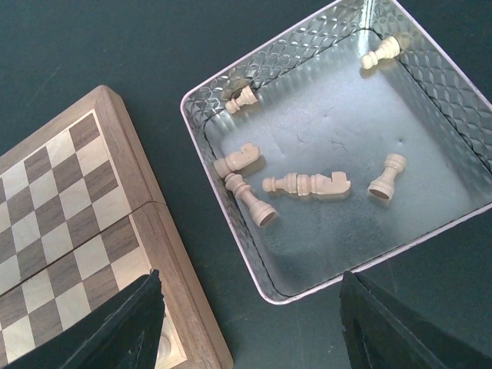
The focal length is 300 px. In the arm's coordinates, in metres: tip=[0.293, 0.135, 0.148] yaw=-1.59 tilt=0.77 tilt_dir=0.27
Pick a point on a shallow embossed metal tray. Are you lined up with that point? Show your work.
Shallow embossed metal tray: pixel (307, 46)
Where the gripper would land if lowered straight down: (299, 278)
Error right in the image ≈ 0.018 m
Error up in the image ≈ 0.182 m
Image right, in the arm's axes = (cos(yaw), sin(yaw)) = (cos(-1.59), sin(-1.59)) = (-0.019, -1.000)
Image up, in the arm's axes = (-sin(yaw), cos(yaw)) = (1.000, -0.019)
Move = error right × image right + error up × image up = 0.018 × (-0.019, -1.000) + 0.182 × (1.000, -0.019) = (0.182, -0.021) m
Goal = tip + move = (0.293, 0.135) + (0.182, -0.021) = (0.475, 0.114) m
Length of the move = √(0.182² + (-0.021)²) = 0.183 m
Lined up (within 0.02 m)? 0.183 ≥ 0.02, so no
